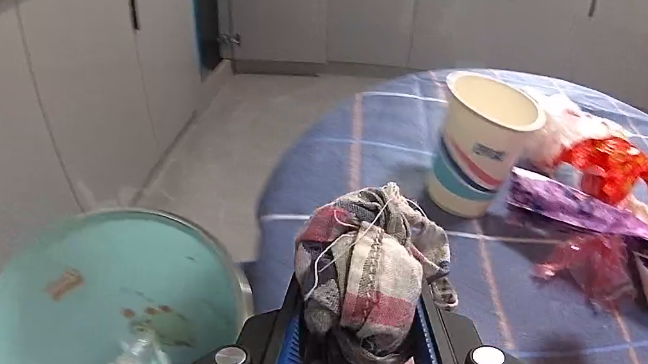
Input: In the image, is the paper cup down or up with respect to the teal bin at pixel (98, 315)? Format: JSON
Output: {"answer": "up"}
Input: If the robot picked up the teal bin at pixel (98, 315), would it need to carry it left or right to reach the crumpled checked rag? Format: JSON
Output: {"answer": "right"}
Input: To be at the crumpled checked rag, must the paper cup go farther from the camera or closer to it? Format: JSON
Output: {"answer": "closer"}
